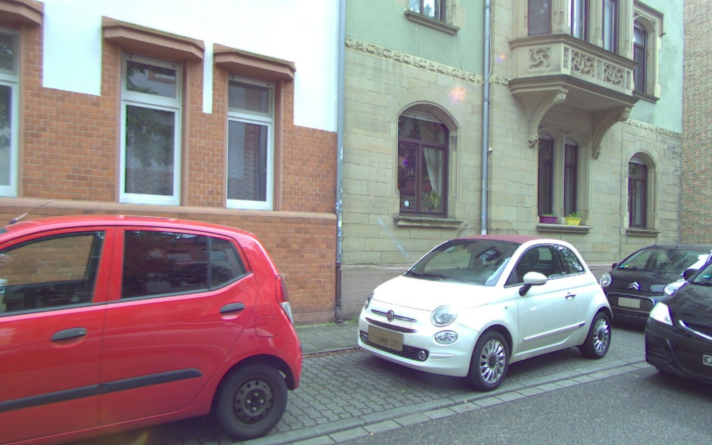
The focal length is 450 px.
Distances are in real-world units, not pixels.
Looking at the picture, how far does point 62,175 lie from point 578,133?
35.2 feet

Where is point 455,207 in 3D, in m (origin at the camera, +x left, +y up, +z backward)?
(-1.95, 0.27, -9.02)

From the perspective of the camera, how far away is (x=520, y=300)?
4.82 m

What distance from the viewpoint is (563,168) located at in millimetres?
11647

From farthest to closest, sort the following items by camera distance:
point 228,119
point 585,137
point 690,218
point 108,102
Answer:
point 690,218 > point 585,137 > point 228,119 > point 108,102

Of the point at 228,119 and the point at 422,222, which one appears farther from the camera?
the point at 422,222

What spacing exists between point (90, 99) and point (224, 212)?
7.01 feet

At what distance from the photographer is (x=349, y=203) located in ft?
25.1

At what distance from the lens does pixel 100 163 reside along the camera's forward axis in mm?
5556

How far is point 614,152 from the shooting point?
39.2 feet

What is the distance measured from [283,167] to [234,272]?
3816 mm

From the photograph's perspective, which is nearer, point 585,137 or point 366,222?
point 366,222

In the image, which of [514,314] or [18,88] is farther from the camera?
[18,88]

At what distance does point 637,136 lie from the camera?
42.8ft

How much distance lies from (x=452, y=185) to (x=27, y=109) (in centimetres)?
705

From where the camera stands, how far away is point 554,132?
10.8 meters

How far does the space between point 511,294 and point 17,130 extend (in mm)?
5863

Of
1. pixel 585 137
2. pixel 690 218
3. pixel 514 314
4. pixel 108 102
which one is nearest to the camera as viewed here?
pixel 514 314

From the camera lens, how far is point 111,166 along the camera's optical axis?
221 inches

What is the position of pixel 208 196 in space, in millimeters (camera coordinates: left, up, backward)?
(2100, 356, -6310)

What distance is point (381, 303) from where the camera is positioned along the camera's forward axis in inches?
188

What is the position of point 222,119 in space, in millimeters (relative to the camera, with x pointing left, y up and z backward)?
(1930, 1435, -6464)

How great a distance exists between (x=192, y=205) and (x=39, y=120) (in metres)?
1.99
